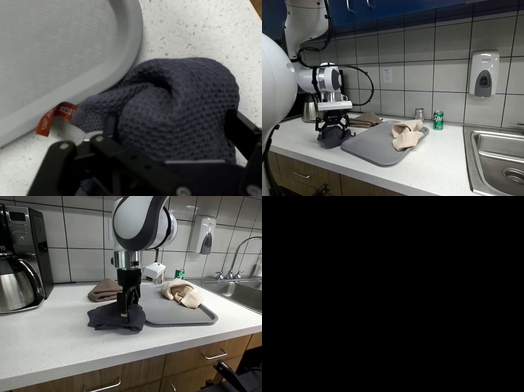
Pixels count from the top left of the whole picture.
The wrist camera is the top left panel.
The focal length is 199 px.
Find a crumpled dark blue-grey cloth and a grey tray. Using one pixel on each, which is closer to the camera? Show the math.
Crumpled dark blue-grey cloth: pixel (198, 90), depth ≈ 13.6 cm
Grey tray: pixel (39, 54), depth ≈ 17.3 cm
Comparison: 13.6 < 17.3
Answer: crumpled dark blue-grey cloth
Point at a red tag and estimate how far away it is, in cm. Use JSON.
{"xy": [65, 110], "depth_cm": 16.9}
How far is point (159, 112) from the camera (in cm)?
13.1
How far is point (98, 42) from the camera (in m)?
0.174
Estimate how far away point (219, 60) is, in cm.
18.6
